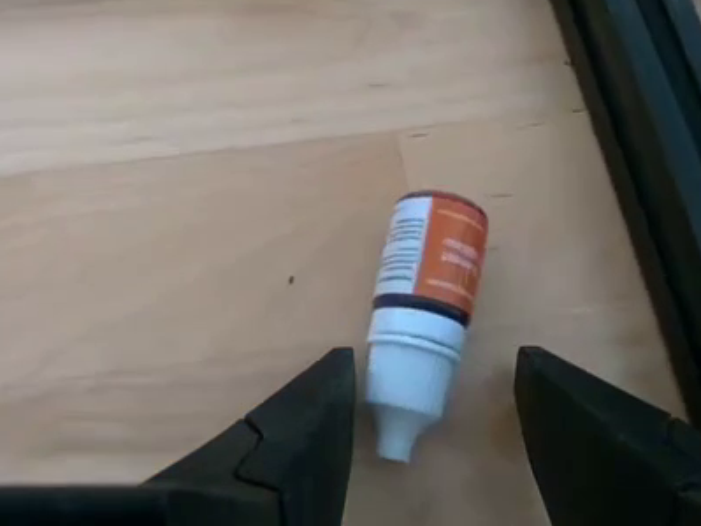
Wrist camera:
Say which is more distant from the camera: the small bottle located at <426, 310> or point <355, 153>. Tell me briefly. Point <355, 153>, by depth.
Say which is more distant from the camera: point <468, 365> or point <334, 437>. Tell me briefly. Point <468, 365>, by depth.
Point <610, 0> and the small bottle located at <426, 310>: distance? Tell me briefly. Best guess: 8.6 cm.
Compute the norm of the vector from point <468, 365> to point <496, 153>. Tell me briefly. Just about 5.0 cm.
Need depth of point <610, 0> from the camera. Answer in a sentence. I'd estimate 12.6 cm.
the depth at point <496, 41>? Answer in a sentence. It's roughly 14.2 cm from the lens.
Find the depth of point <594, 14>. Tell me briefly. Roughly 13.1 cm from the viewpoint.
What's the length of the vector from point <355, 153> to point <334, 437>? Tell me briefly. ~6.9 cm
